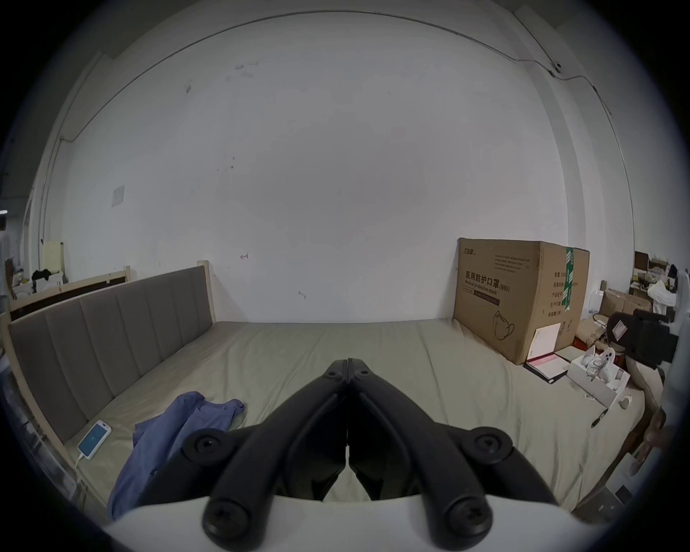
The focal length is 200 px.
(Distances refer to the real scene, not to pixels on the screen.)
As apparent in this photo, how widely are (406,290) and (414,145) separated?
2.836ft

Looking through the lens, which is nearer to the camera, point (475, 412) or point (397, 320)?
point (475, 412)

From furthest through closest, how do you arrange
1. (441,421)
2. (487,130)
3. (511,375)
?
(487,130) > (511,375) > (441,421)

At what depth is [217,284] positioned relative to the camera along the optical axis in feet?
3.58

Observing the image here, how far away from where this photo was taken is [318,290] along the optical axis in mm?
1119

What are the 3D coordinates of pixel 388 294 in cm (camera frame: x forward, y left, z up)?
(113.8, -24.3, -9.9)

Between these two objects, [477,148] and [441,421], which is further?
[477,148]

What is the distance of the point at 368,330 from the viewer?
1034 mm

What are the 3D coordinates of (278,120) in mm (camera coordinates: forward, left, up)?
(945, 400, 934)

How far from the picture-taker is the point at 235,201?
1019 mm

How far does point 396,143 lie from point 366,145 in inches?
7.13

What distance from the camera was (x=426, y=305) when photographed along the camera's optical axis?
115.9cm

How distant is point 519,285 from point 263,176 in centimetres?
136.4

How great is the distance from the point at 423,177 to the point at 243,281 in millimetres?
1204

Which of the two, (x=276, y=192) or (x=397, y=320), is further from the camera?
(x=397, y=320)

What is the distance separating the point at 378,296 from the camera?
1.14 metres

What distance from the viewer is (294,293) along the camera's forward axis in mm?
1118

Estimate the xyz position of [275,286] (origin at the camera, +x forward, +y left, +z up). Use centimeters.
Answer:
(110.8, 39.4, -5.4)

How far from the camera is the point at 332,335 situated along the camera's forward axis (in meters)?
0.98

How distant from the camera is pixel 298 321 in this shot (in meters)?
1.15

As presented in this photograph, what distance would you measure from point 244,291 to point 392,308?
870 mm

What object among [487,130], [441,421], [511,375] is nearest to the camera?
[441,421]

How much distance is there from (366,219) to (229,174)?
33.58 inches
